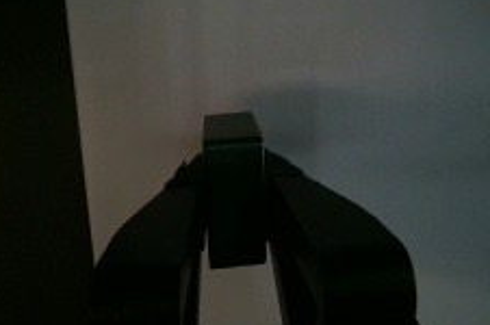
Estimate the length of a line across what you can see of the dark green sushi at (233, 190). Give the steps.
Real size ≈ 1.9 cm
Edges: (202, 190), (263, 190)
Size in the image = 263 − 202 = 61 px
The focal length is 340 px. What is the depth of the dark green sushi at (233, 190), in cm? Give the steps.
Distance = focal length × real size / size in the image = 340 × 1.9 / 61 = 10.6 cm
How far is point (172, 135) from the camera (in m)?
0.171
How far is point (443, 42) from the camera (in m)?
0.151
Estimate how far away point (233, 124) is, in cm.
12.2
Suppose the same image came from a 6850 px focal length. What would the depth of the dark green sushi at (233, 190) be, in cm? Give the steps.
Distance = focal length × real size / size in the image = 6850 × 1.9 / 61 = 213.4 cm
